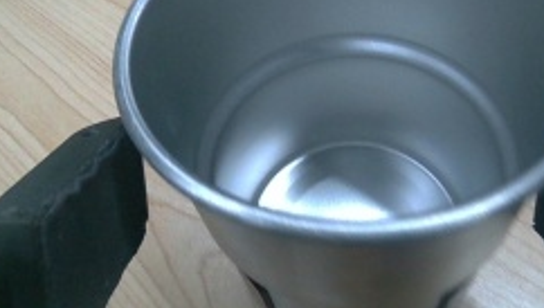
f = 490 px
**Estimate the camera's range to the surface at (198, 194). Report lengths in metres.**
0.055 metres.

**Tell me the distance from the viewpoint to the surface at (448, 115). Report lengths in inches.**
4.4 inches.

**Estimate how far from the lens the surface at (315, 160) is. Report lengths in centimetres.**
14.6 centimetres.

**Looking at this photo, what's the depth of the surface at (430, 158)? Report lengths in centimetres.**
12.9 centimetres.

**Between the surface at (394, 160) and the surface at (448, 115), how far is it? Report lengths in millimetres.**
33 millimetres.

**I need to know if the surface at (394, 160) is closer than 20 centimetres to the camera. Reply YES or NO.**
YES.

